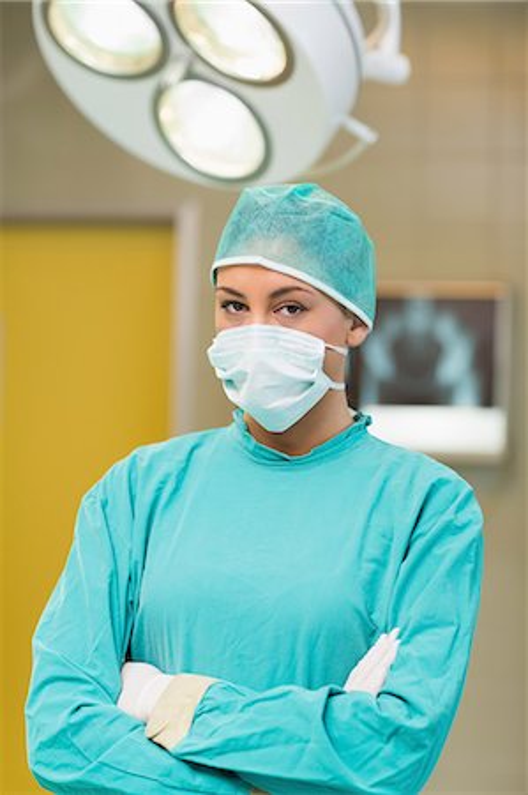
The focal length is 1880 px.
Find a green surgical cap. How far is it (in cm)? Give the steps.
Location: (302, 242)
Endpoints: (233, 209), (375, 276)
Size in pixels = sqrt((375 - 233)^2 + (276 - 209)^2) = 157 px
Actual size ≈ 20.7 cm
Distance = focal length * actual size / size in pixels = 1880 * 20.7 / 157 = 247.9 cm
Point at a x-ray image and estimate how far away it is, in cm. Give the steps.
Location: (437, 368)
Endpoints: (433, 285), (444, 456)
Size in pixels = sqrt((444 - 433)^2 + (456 - 285)^2) = 171 px
Actual size ≈ 42.9 cm
Distance = focal length * actual size / size in pixels = 1880 * 42.9 / 171 = 471.6 cm
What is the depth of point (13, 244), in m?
4.94
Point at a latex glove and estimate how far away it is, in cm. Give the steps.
Location: (375, 665)
Endpoints: (357, 689), (398, 628)
Size in pixels = sqrt((398 - 357)^2 + (689 - 628)^2) = 73 px
Actual size ≈ 9.2 cm
Distance = focal length * actual size / size in pixels = 1880 * 9.2 / 73 = 236.9 cm
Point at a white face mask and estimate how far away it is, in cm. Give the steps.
Location: (272, 371)
Endpoints: (207, 350), (343, 389)
Size in pixels = sqrt((343 - 207)^2 + (389 - 350)^2) = 141 px
Actual size ≈ 18.4 cm
Distance = focal length * actual size / size in pixels = 1880 * 18.4 / 141 = 245.3 cm
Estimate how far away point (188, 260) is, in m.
4.78
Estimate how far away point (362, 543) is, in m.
2.40
